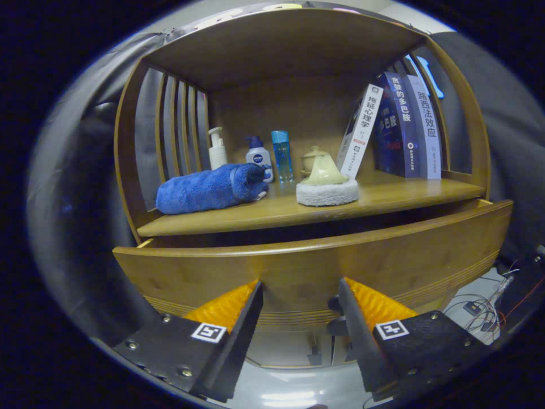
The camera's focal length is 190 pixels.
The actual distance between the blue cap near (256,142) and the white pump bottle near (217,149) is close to 9.8cm.
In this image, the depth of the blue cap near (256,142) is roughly 43.7cm.
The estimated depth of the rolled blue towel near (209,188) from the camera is 24.4cm.
